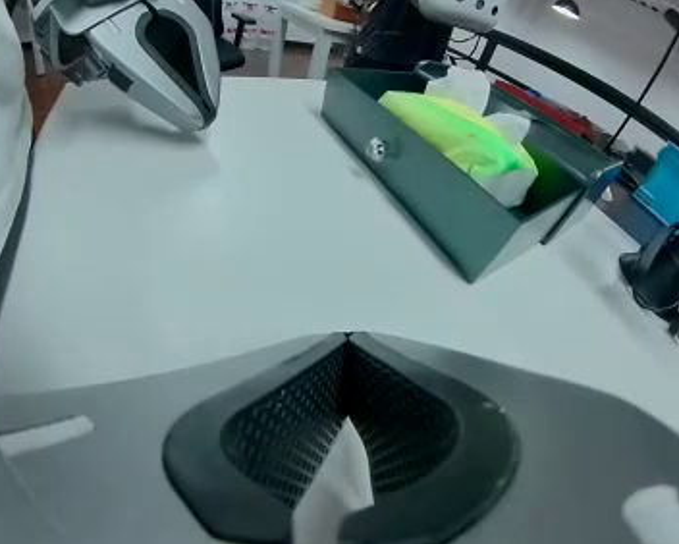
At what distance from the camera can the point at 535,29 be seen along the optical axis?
3078 millimetres

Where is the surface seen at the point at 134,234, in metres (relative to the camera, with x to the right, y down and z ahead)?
(-0.120, -0.017, 0.151)

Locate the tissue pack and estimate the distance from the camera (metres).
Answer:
(469, 139), 0.186 metres

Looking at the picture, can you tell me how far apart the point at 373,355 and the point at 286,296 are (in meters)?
0.067

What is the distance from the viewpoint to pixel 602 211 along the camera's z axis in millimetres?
336

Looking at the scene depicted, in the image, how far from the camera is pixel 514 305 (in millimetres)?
186

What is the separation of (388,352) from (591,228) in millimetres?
346

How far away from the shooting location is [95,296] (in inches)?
4.93

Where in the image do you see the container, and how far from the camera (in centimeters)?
(442, 209), 19.0 centimeters

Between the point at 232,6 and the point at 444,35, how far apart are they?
2858 millimetres

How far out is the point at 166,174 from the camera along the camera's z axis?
185 millimetres

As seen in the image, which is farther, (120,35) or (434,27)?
(434,27)

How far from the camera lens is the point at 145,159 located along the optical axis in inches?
7.41

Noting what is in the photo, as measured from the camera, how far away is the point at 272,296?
0.503ft

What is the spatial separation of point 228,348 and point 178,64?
0.224 m

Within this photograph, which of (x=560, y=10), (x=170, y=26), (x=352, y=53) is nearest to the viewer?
(x=170, y=26)

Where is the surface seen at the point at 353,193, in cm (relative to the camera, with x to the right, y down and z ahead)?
(1.1, -6.1, 22.1)

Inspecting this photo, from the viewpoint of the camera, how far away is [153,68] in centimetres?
14.3

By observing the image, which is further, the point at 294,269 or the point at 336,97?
the point at 336,97
